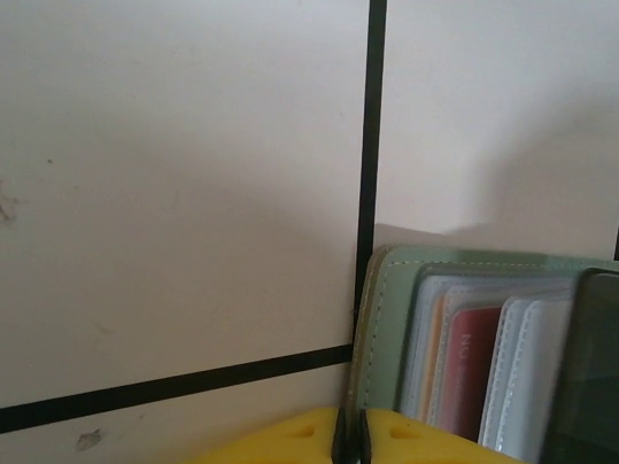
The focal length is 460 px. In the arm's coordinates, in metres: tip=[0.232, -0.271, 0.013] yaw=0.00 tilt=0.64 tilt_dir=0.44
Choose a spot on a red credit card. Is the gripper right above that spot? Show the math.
Red credit card: at (472, 334)
Spot straight below the gripper: (350, 426)
Offset right in the picture ≈ 0.027 m
Offset up in the picture ≈ 0.017 m
Picture right, in the arm's axes = (cos(yaw), sin(yaw)) = (cos(0.00), sin(0.00)) = (1.000, 0.000)
Picture up, in the arm's axes = (-sin(yaw), cos(yaw)) = (0.000, 1.000)
Move = offset right · picture right + offset up · picture up = 0.027 · (1.000, 0.000) + 0.017 · (0.000, 1.000) = (0.027, 0.017) m
New position = tip + move = (0.232, -0.271) + (0.027, 0.017) = (0.259, -0.254) m
Distance to move = √(0.027² + 0.017²) = 0.032 m
Lined up (within 0.02 m)? 0.032 ≥ 0.02, so no
